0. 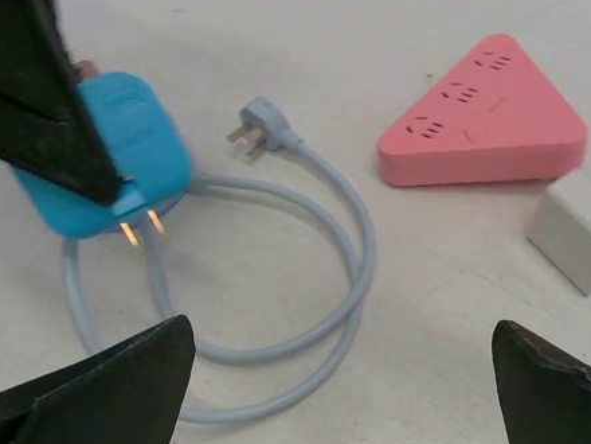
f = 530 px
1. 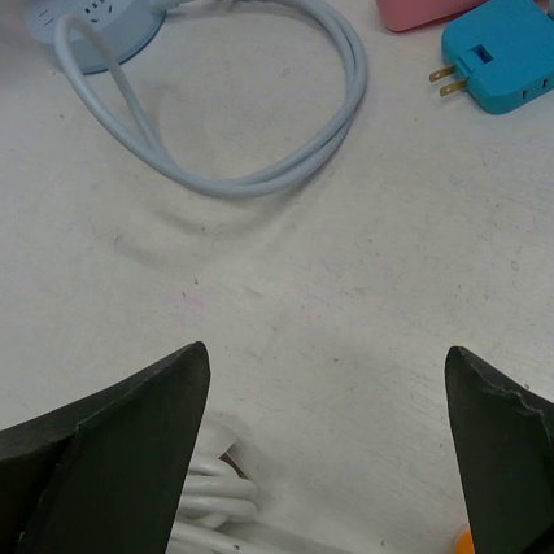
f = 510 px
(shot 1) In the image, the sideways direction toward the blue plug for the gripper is right.
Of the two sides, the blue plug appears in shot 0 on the left.
